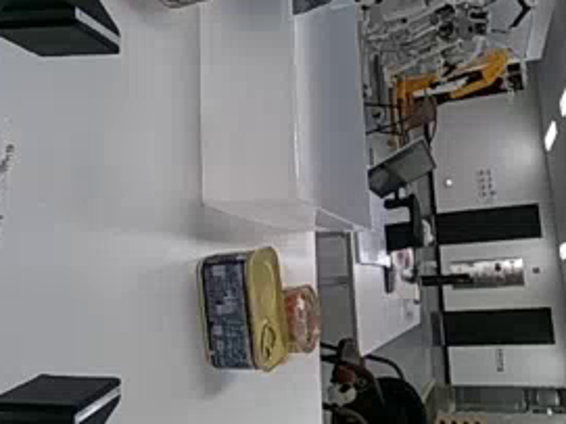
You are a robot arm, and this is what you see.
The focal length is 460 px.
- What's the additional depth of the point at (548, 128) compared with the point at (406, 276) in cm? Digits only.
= 407
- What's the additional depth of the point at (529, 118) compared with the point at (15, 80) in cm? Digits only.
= 577
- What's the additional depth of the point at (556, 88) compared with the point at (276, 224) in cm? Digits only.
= 552
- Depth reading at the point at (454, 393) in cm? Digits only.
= 671
